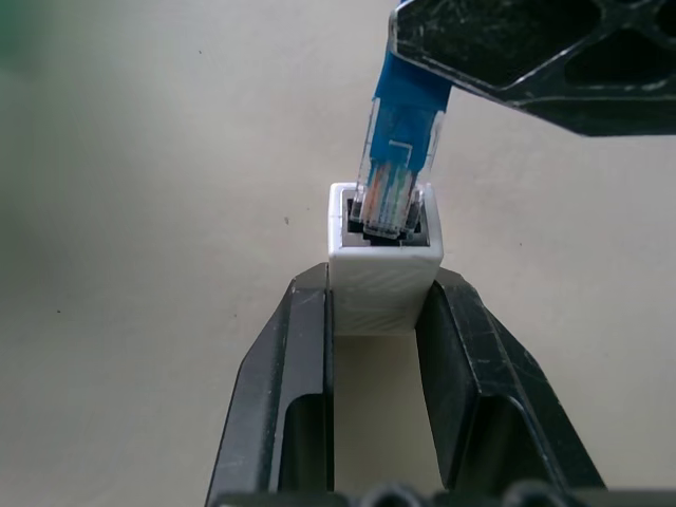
Depth estimate for the surface at (533,388), please. Tell me briefly. About 6.2 centimetres.
Depth estimate for the white coupler at pixel (385,286), please. Tell me briefly. About 8.2 centimetres.
Depth estimate for the surface at (231,233), please. Tell me briefly. About 11.1 centimetres.
Depth estimate for the surface at (399,339), please. Tell me briefly. About 10.3 centimetres.
Depth estimate for the surface at (265,397), please. Tell me briefly. About 6.2 centimetres.
